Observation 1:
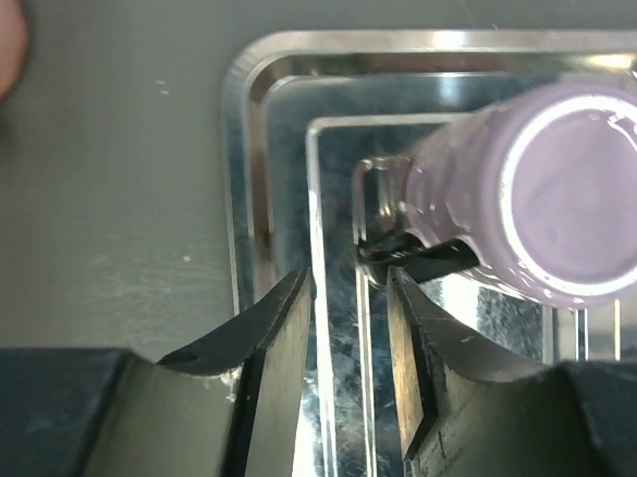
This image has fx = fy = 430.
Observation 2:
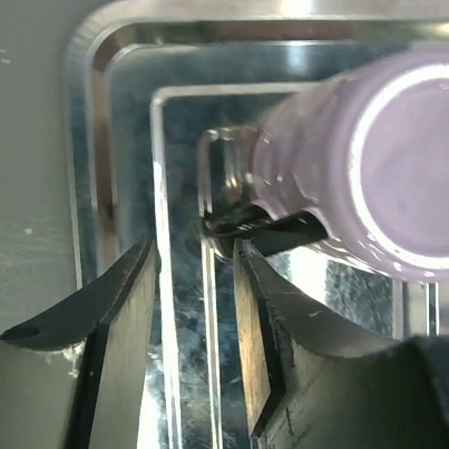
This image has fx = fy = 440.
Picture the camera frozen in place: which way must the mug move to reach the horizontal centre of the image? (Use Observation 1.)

Left.

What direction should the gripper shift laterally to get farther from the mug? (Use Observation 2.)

Left.

